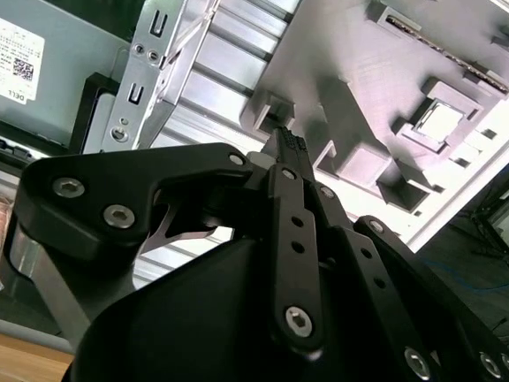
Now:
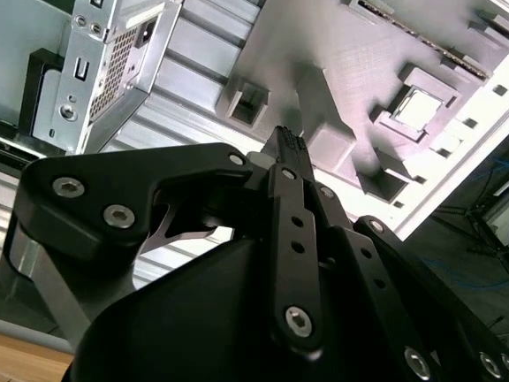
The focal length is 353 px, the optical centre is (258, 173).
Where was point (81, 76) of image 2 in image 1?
[135, 100]
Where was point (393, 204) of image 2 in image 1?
[414, 214]
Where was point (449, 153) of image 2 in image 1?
[468, 163]
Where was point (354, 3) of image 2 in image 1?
[382, 20]
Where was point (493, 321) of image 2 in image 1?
[497, 323]
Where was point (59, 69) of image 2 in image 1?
[113, 93]
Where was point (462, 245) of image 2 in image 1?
[467, 247]
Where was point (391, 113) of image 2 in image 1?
[414, 125]
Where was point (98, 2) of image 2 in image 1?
[158, 31]
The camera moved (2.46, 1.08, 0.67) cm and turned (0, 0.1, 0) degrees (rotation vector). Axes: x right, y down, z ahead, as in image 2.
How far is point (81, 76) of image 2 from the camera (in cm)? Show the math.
Same point in image 1: (135, 100)
Lens distortion: small
With the camera's turn undone = (135, 100) rotated by (0, -0.1, 0) degrees = (134, 100)
Disparity in x = 134 - 81 = 53 px
Pixels from centre = 134 - 258 = -124 px
Depth = (focal length * move right - pixels from centre * move ahead) / disparity = (353 * 2.46 - (-124) * 0.67) / 53 = (868.38 - (-83.08)) / 53 = 951.46 / 53 = 18.0 cm
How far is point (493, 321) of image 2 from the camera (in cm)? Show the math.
Same point in image 1: (497, 323)
Lens distortion: small
With the camera's turn undone = (497, 323) rotated by (0, -0.1, 0) degrees = (496, 323)
Disparity in x = 496 - 493 = 3 px, too small to triangulate
Estimated depth ~ 186.7 cm
